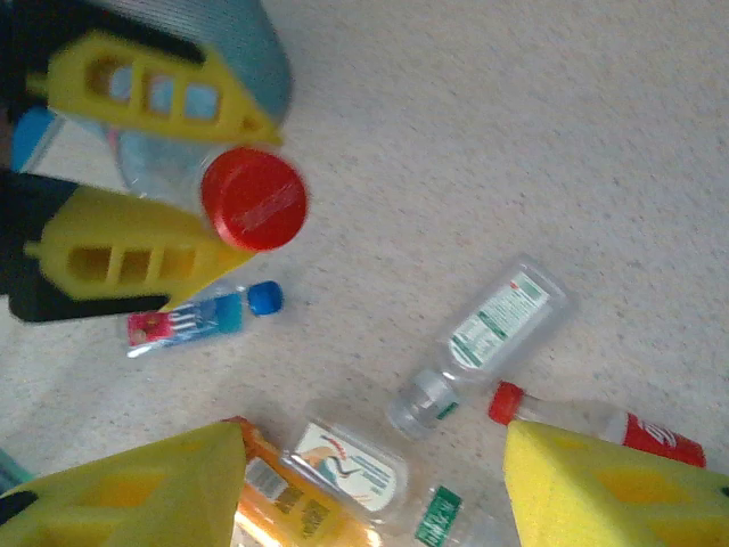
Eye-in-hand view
### Would the centre of the photo get closer to the red-labelled plastic bottle at (654, 439) if the red-labelled plastic bottle at (654, 439) were nudged slightly leftward?
Yes

### Suppose the frame gets spun around a half turn. Would the red-labelled plastic bottle at (654, 439) then be to the right or left of the orange bottle at (285, 512)?
Left

### Which edge of the orange bottle at (285, 512), right or left as the camera sees it, should a person grab to hold it at the end farthest from the gripper?
Left

